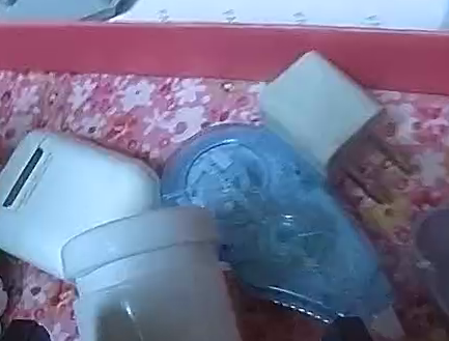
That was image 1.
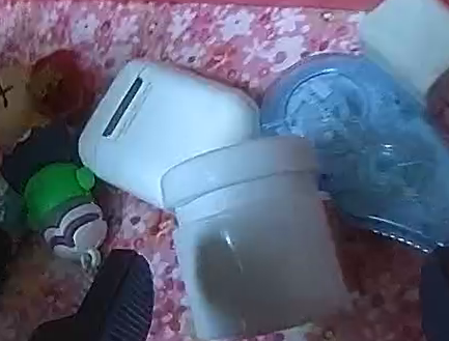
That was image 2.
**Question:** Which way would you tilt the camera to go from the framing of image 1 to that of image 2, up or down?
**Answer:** Down

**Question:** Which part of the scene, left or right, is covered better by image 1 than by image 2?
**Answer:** Right

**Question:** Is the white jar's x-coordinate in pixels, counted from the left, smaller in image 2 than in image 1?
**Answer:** No

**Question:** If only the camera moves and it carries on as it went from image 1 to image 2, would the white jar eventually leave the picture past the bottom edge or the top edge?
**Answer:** The top edge

